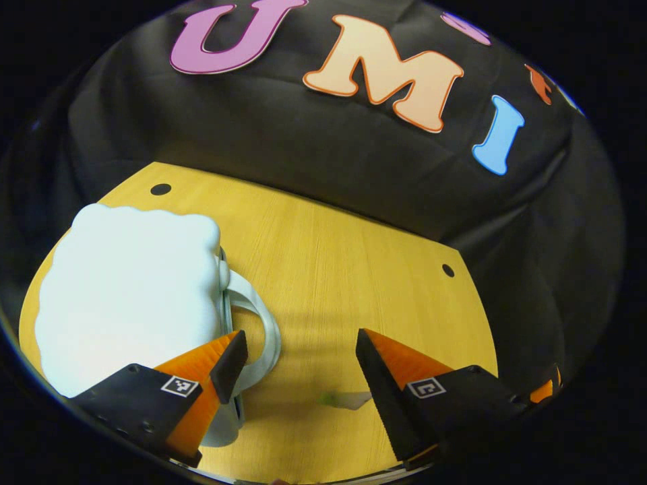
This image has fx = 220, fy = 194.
[request] I need to know: is the wooden table at (339, 256) over 19 centimeters from the camera?
(A) No (B) Yes
[reply] B
[request] Camera distance of the surface at (315, 396)?
(A) 21.8 centimeters (B) 11.4 centimeters
[reply] A
[request] is the surface at (335, 250) further away than 90 centimeters from cam
(A) No (B) Yes
[reply] A
[request] Please identify which of the surface at (389, 342) and the surface at (211, 151) is nearest the camera.
(A) the surface at (211, 151) (B) the surface at (389, 342)
[reply] B
[request] Need to know the nearer one: the surface at (158, 173) or the surface at (459, 116).
(A) the surface at (158, 173) (B) the surface at (459, 116)
[reply] B
[request] The surface at (378, 145) — depth?
(A) 90.3 centimeters (B) 23.1 centimeters (C) 45.6 centimeters
[reply] C
